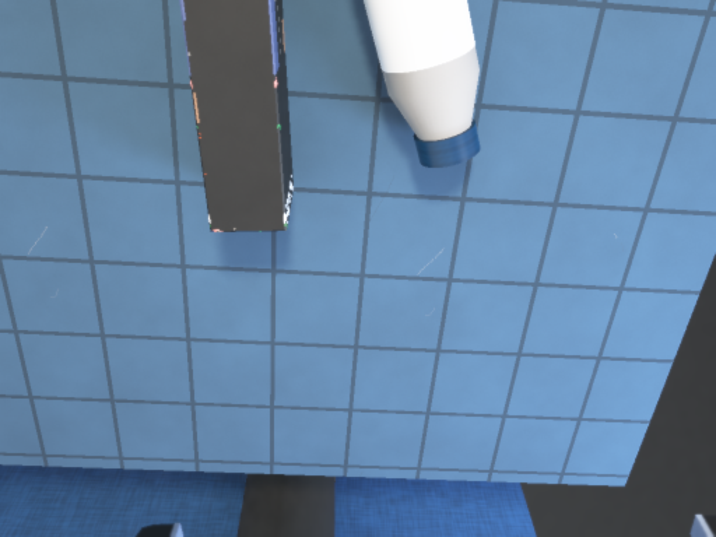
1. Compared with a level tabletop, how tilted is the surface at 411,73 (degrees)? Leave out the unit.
27
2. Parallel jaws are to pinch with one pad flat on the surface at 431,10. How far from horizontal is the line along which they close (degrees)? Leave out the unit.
78
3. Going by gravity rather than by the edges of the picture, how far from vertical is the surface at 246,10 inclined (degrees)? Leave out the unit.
90
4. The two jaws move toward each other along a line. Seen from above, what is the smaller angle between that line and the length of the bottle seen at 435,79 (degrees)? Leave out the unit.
76
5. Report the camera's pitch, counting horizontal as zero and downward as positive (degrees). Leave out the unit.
60
